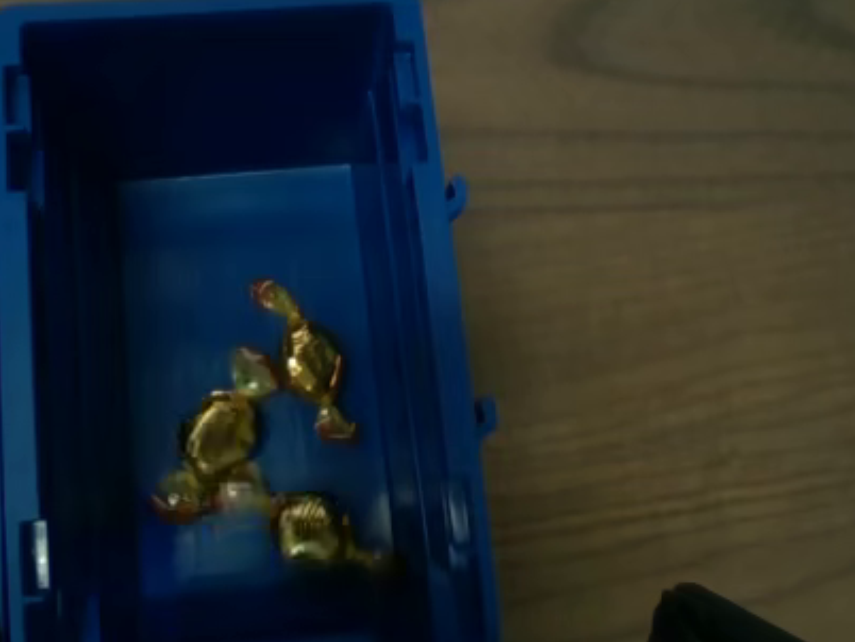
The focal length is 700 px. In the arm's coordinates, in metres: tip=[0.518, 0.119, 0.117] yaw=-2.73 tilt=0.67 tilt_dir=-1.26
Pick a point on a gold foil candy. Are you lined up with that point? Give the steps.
Gold foil candy: at (311, 526)
Where the gripper would land, going straight down: (307, 532)
Gap right in the image ≈ 0.001 m
Gap up in the image ≈ 0.002 m
Image right, in the arm's axes = (cos(yaw), sin(yaw)) = (cos(-2.73), sin(-2.73)) = (-0.916, -0.400)
Image up, in the arm's axes = (-sin(yaw), cos(yaw)) = (0.400, -0.916)
Move = gap right · image right + gap up · image up = 0.001 · (-0.916, -0.400) + 0.002 · (0.400, -0.916) = (0.000, -0.002) m
Goal = tip + move = (0.518, 0.119) + (0.000, -0.002) = (0.518, 0.117) m
Length of the move = √(0.000² + (-0.002)²) = 0.002 m
Lined up (within 0.02 m)? 0.002 < 0.02, so yes
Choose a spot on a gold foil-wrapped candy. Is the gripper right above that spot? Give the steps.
Gold foil-wrapped candy: at (311, 360)
Where the gripper would land, going straight down: (307, 532)
Gap right in the image ≈ -0.001 m
Gap up in the image ≈ 0.053 m
Image right, in the arm's axes = (cos(yaw), sin(yaw)) = (cos(-2.73), sin(-2.73)) = (-0.916, -0.400)
Image up, in the arm's axes = (-sin(yaw), cos(yaw)) = (0.400, -0.916)
Move = gap right · image right + gap up · image up = -0.001 · (-0.916, -0.400) + 0.053 · (0.400, -0.916) = (0.022, -0.048) m
Goal = tip + move = (0.518, 0.119) + (0.022, -0.048) = (0.540, 0.071) m
Length of the move = √(0.022² + (-0.048)²) = 0.053 m
Lined up (within 0.02 m)? 0.053 ≥ 0.02, so no
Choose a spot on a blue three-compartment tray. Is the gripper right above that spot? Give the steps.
Blue three-compartment tray: at (90, 160)
Where the gripper would land, going straight down: (307, 532)
Gap right in the image ≈ -0.069 m
Gap up in the image ≈ 0.109 m
Image right, in the arm's axes = (cos(yaw), sin(yaw)) = (cos(-2.73), sin(-2.73)) = (-0.916, -0.400)
Image up, in the arm's axes = (-sin(yaw), cos(yaw)) = (0.400, -0.916)
Move = gap right · image right + gap up · image up = -0.069 · (-0.916, -0.400) + 0.109 · (0.400, -0.916) = (0.107, -0.072) m
Goal = tip + move = (0.518, 0.119) + (0.107, -0.072) = (0.625, 0.047) m
Length of the move = √(0.107² + (-0.072)²) = 0.129 m
Lined up (within 0.02 m)? 0.129 ≥ 0.02, so no
